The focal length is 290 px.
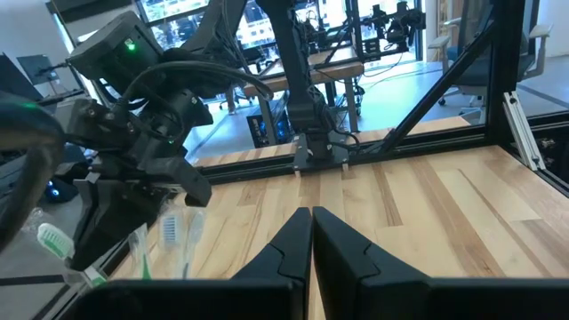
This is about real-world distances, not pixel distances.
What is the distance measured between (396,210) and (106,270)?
1.649 feet

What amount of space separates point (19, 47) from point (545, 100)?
5.963 m

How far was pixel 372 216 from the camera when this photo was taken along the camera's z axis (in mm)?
471

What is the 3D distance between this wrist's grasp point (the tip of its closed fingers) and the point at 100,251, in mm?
229

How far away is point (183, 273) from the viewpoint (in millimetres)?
295

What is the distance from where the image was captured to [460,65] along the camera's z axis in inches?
20.39

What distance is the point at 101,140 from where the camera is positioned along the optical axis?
244 mm

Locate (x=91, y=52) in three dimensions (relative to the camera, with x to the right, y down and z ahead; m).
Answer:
(-0.172, -0.098, 0.251)

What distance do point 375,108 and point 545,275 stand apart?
3.029 metres

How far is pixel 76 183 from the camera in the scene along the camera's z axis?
0.264 metres

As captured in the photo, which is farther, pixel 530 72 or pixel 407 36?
pixel 530 72

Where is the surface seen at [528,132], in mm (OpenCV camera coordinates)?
(426, -54, 501)

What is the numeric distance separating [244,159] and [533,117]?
0.674 m

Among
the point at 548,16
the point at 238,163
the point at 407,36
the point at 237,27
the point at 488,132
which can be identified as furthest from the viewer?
the point at 548,16

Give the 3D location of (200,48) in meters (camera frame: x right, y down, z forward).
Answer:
(-0.103, -0.137, 0.343)

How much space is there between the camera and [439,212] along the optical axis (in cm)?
44.3

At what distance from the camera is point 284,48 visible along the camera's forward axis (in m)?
0.528

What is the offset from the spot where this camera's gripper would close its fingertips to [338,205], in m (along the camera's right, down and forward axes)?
(0.084, 0.058, 0.410)

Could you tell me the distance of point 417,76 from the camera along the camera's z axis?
12.875 feet

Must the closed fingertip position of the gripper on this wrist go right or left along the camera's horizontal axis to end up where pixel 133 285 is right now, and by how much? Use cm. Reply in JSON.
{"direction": "left", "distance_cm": 2.8}

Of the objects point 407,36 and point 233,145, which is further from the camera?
point 233,145

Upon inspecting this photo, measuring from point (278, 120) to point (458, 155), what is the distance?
166.6 centimetres

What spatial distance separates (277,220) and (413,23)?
1.691m

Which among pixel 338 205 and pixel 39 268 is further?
pixel 39 268

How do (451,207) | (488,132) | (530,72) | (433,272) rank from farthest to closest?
(530,72), (488,132), (451,207), (433,272)

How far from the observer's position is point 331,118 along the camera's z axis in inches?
24.53

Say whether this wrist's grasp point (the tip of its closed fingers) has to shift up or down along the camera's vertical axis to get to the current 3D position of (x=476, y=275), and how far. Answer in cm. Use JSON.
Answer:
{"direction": "down", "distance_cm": 11.3}
